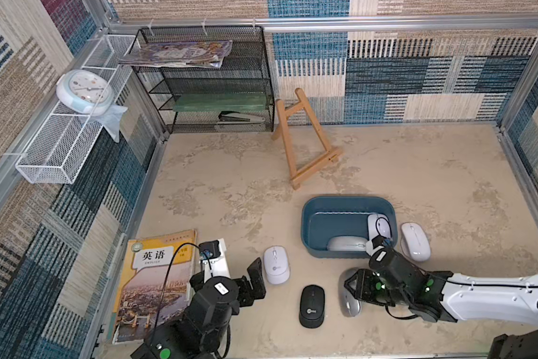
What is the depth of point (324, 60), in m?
1.075
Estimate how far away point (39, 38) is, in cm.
73.3
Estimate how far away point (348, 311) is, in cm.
82.7
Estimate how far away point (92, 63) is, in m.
0.855
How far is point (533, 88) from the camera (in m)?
1.105
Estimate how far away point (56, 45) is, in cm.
77.9
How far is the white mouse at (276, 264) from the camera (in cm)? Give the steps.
Real size ≈ 10.0 cm
Edge pixels: (276, 244), (276, 285)
Size in the image = 285 - 244 = 41 px
Focal length ≈ 360 px
Distance from the camera = focal length * real size / size in the image = 360 * 10.0 / 41 = 87.8 cm
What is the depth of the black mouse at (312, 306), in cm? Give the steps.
Real size ≈ 10.2 cm
Edge pixels: (312, 283), (312, 328)
Size in the image = 328 - 283 = 45 px
Distance from the camera = focal length * real size / size in the image = 360 * 10.2 / 45 = 81.6 cm
